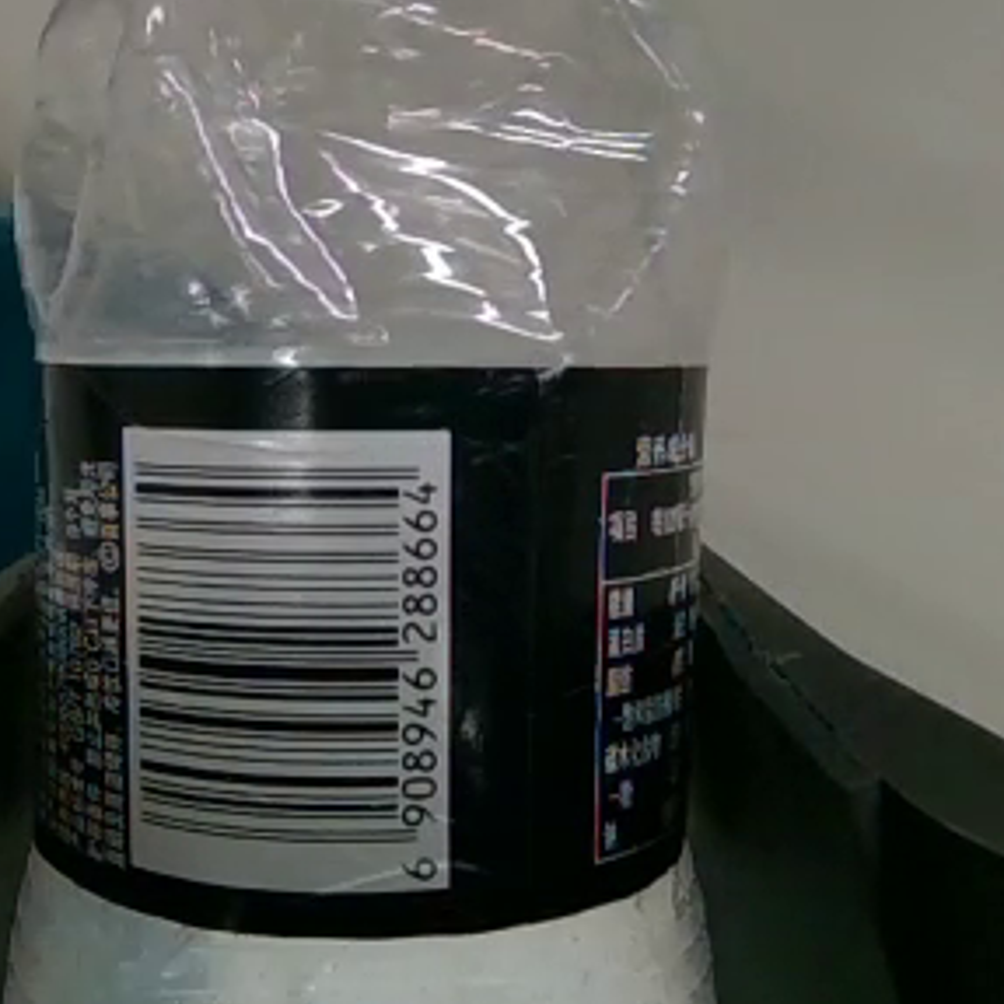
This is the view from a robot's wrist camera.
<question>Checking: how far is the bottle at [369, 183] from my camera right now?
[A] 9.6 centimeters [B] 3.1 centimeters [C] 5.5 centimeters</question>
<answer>[A]</answer>
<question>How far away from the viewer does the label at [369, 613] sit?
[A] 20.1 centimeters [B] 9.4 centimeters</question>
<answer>[B]</answer>
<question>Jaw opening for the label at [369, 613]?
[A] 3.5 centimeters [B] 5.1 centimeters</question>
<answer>[B]</answer>
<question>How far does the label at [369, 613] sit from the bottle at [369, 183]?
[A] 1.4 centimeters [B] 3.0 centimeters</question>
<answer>[B]</answer>
